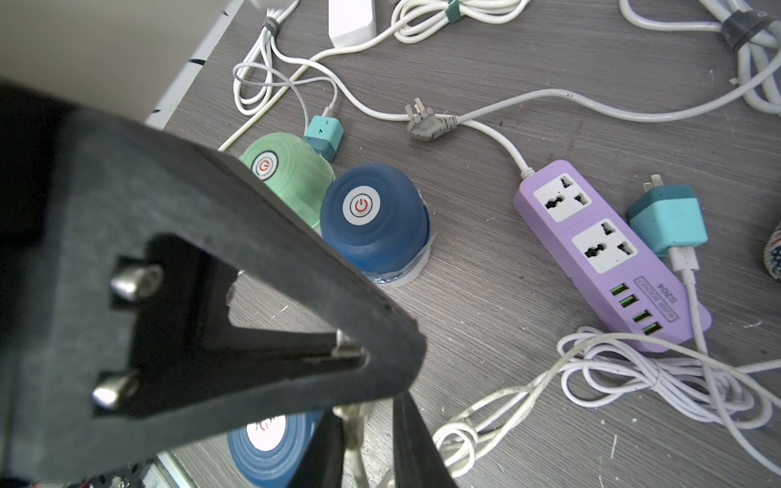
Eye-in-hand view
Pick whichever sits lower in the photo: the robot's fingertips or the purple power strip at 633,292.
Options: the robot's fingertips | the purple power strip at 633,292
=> the robot's fingertips
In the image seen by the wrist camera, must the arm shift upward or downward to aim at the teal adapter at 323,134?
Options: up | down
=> up
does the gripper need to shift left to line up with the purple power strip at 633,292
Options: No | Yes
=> No
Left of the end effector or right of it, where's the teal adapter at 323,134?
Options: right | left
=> left
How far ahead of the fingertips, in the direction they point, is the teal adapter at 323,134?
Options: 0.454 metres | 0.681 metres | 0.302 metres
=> 0.302 metres
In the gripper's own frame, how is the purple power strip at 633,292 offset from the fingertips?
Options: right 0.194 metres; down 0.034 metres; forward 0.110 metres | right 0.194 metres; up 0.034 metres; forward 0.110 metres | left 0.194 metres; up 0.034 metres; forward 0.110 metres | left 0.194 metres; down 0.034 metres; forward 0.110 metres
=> right 0.194 metres; down 0.034 metres; forward 0.110 metres
